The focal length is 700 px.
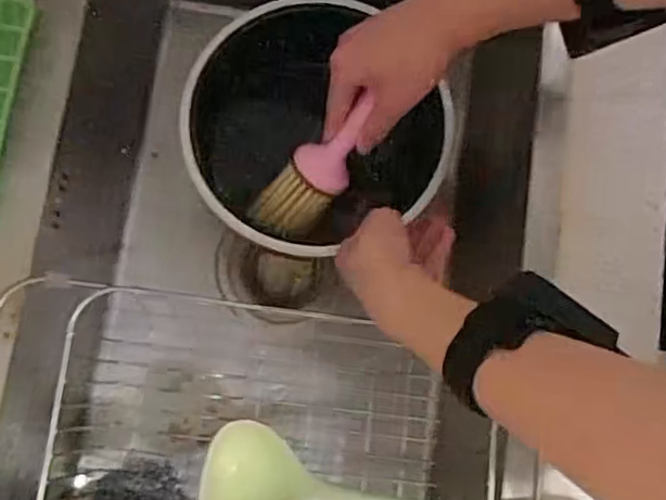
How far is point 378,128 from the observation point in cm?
54.4

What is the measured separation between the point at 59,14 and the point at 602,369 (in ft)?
1.467

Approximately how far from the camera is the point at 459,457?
55.9 centimetres

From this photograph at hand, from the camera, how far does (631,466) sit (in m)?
0.326

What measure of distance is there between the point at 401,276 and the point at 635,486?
174mm

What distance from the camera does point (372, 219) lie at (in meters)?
0.523

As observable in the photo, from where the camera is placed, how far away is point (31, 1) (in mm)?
508

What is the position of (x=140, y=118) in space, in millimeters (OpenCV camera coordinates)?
(-186, -126, 670)

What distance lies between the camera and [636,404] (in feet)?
1.130

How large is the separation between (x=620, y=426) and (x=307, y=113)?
1.353 ft

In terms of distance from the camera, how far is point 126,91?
0.655 meters

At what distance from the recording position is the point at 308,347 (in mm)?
669

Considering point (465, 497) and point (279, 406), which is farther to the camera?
point (279, 406)

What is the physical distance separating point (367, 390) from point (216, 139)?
0.877 feet

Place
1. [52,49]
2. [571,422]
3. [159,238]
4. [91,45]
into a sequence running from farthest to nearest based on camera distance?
1. [159,238]
2. [91,45]
3. [52,49]
4. [571,422]

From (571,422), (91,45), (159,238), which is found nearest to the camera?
(571,422)

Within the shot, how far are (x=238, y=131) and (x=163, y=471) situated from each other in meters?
0.307

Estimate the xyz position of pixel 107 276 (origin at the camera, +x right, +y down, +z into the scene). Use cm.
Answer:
(-21.9, 2.5, 67.3)

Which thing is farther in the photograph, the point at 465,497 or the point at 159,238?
the point at 159,238

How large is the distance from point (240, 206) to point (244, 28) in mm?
162

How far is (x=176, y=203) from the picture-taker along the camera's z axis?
2.303 feet

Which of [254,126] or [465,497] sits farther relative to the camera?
[254,126]

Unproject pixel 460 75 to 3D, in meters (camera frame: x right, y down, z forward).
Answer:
(0.105, -0.144, 0.589)
